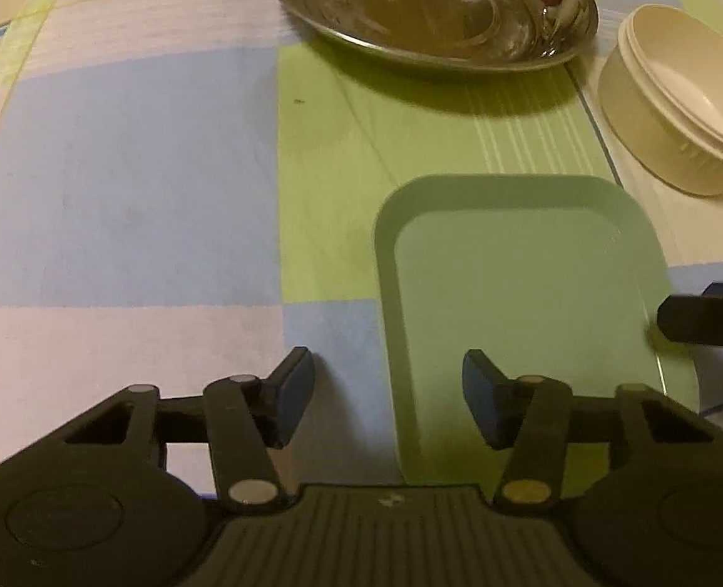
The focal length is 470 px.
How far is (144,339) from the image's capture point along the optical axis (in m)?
0.17

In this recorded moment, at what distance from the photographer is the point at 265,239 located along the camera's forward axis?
0.629ft

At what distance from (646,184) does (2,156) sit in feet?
1.18

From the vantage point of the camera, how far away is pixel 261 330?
17.9 cm

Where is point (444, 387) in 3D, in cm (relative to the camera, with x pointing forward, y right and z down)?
(17.5, 3.2, 3.7)

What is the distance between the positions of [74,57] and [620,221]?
328 mm

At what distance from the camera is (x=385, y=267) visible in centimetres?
18.7

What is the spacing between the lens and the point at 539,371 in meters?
0.18

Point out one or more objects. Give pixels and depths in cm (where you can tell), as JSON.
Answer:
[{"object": "table", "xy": [121, 199], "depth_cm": 19.4}, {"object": "green square plate", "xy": [519, 287], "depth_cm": 19.1}, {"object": "cream bowl", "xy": [690, 99]}]

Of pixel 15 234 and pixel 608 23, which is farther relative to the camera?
pixel 608 23

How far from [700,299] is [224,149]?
218mm

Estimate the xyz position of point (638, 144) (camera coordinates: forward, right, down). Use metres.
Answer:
(0.210, 0.150, -0.078)

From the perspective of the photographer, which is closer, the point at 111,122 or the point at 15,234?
the point at 15,234

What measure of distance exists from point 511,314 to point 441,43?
0.16m

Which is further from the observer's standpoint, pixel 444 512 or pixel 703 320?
pixel 703 320

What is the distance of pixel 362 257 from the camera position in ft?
0.63

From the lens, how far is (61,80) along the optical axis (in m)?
0.21

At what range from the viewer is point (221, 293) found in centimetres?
18.3
